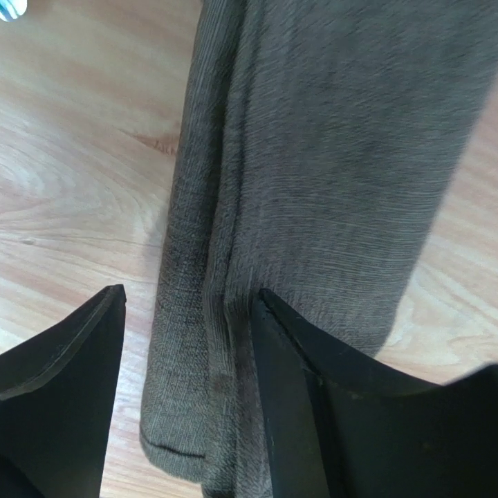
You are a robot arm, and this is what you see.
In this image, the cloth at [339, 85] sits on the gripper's right.
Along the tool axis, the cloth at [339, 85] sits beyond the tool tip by 4 centimeters.
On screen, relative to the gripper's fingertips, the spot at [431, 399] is lower.
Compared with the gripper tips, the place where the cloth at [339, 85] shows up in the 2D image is higher.
